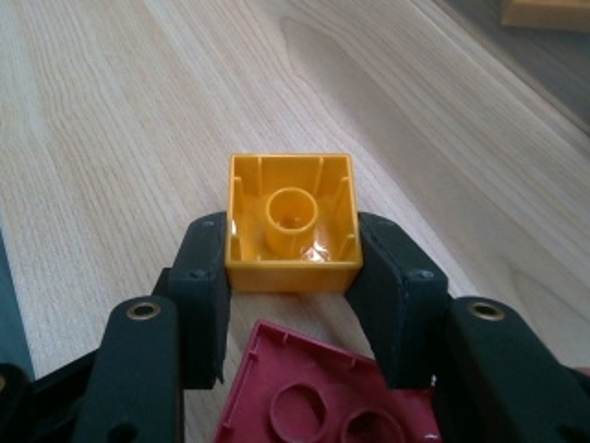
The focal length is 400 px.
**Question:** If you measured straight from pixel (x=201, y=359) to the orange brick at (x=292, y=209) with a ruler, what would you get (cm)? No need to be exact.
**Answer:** 4 cm

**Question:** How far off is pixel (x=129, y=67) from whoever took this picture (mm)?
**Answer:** 153 mm

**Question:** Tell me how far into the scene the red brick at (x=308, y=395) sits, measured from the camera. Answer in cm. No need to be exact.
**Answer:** 9 cm

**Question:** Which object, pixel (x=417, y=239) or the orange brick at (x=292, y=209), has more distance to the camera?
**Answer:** Pixel (x=417, y=239)

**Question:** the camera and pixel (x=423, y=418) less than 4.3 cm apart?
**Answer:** No

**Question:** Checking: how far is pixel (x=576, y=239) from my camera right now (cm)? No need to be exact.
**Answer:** 12 cm

